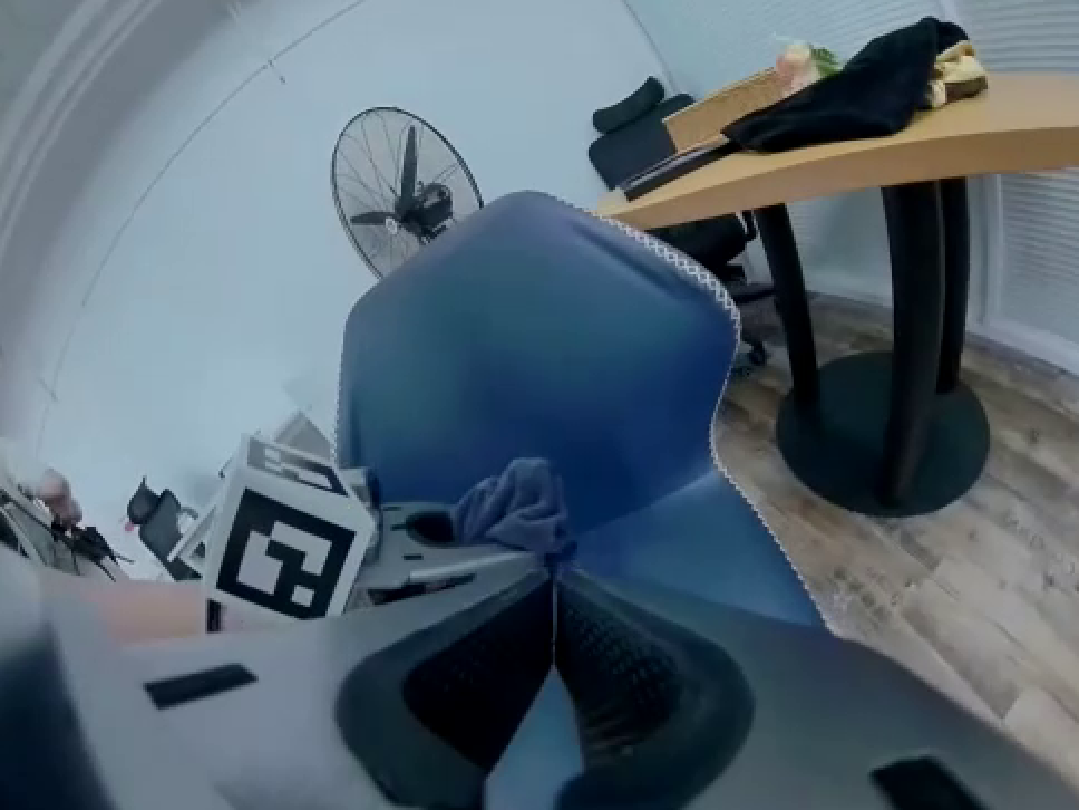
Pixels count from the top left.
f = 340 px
> Can you estimate how wide the cloth actually is?
A. 27.7 centimetres B. 9.5 centimetres C. 5.6 centimetres D. 16.2 centimetres
C. 5.6 centimetres
> Compare the cloth with the chair: which one is closer to the camera?
A. the chair B. the cloth
B. the cloth
